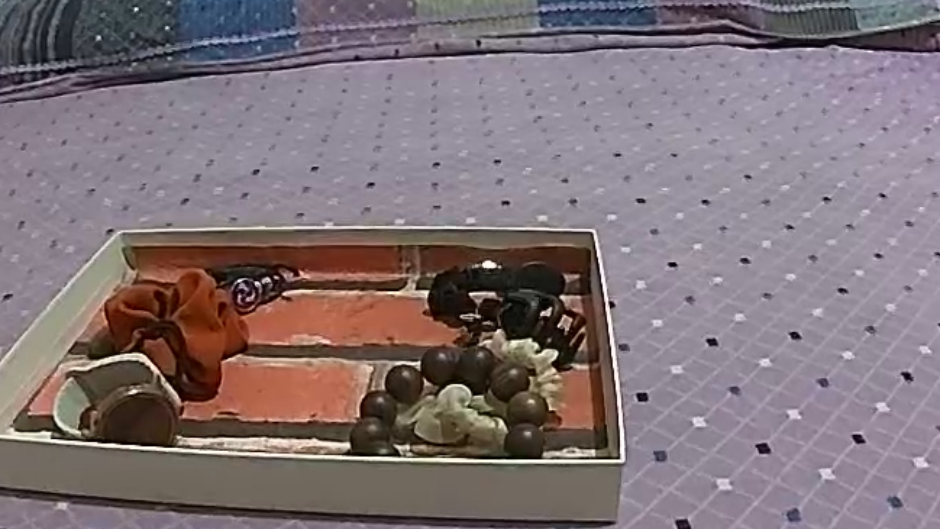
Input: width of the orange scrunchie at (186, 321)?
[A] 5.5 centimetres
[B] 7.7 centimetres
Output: A
